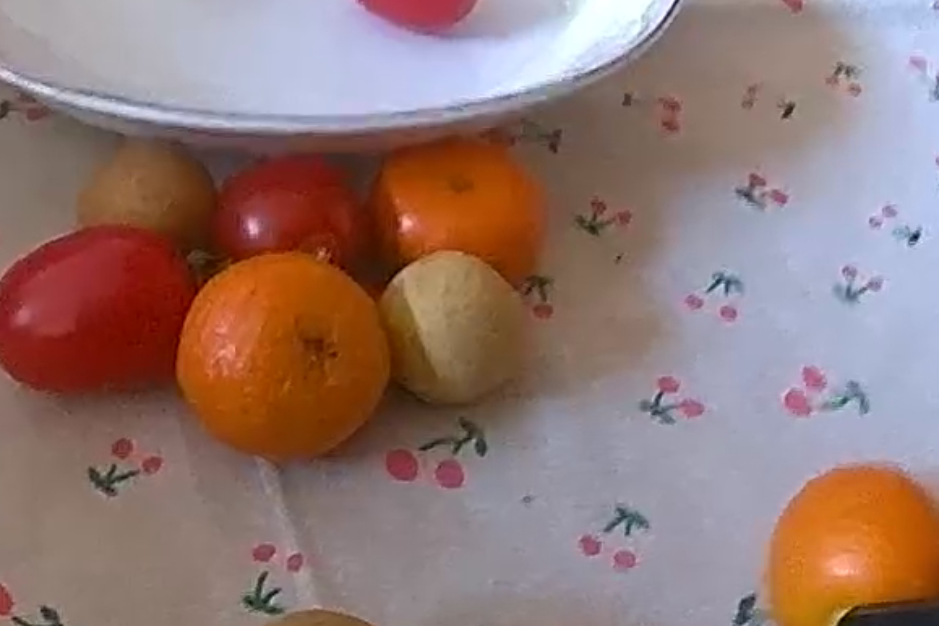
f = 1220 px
Measuring horizontal pixel position from the image's left edge, is the red tomato at (x=91, y=307) farther from that edge than the small orange at (x=279, y=351)?
No
Would rotating the camera to the left push the red tomato at (x=91, y=307) further from the centre of view?
No
